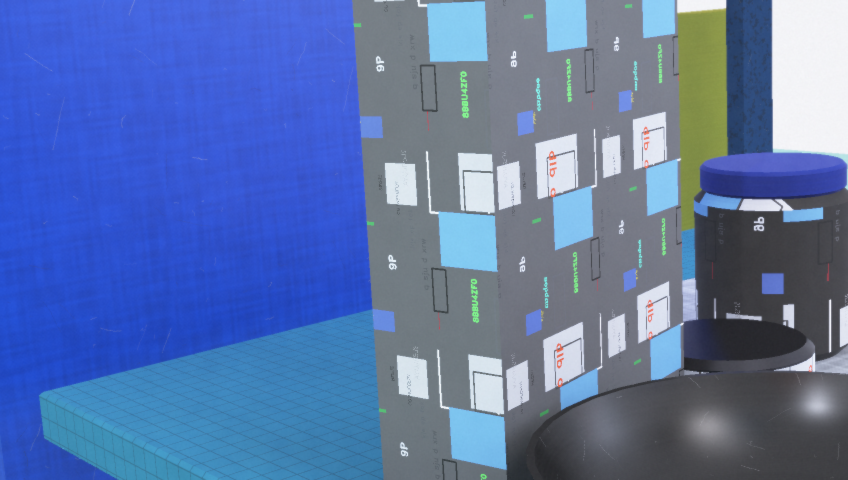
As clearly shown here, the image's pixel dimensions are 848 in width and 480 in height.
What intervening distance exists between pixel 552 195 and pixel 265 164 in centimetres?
39.8

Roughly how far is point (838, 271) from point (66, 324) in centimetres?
45.4

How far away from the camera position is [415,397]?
0.522 meters

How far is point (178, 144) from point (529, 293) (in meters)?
0.392

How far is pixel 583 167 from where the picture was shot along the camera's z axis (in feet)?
1.739

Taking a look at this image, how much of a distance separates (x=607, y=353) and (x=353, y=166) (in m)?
0.400

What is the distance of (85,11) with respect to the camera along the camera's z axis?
30.82 inches

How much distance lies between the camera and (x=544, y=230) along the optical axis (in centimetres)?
51.0

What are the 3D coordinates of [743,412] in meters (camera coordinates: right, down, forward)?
(0.133, 0.072, 0.542)

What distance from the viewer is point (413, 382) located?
20.51 inches

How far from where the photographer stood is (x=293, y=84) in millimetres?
883

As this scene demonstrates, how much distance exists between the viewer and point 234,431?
0.661 m

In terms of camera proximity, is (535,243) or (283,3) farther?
(283,3)

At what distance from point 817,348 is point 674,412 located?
0.205m

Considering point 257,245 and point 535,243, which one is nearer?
point 535,243

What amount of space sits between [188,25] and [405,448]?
0.397 metres

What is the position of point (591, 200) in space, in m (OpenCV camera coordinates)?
(0.069, -0.016, 0.537)

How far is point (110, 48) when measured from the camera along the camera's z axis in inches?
31.33

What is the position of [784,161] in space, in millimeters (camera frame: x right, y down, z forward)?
(202, -44, 732)

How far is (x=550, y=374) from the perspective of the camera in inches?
20.53
